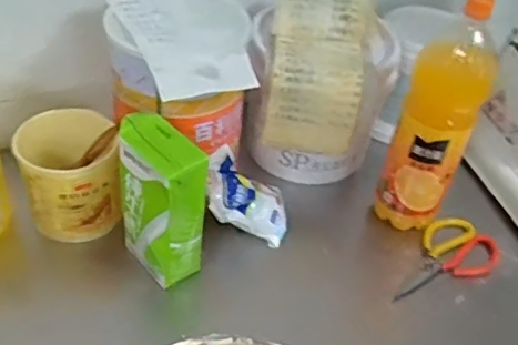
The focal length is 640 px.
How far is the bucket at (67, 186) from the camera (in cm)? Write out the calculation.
Edges: (65, 108), (65, 242)
True span across the line of sight ≈ 17.7 cm
Span in pixels = 242 - 108 = 134 px
Distance from the camera = focal length × true span / span in pixels = 640 × 17.7 / 134 = 84.5 cm
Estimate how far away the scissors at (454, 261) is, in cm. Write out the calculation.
Edges: (394, 294), (497, 265)
True span across the line of sight ≈ 14.6 cm
Span in pixels = √((497 - 394)² + (294 - 265)²) = 107 px
Distance from the camera = focal length × true span / span in pixels = 640 × 14.6 / 107 = 87.3 cm
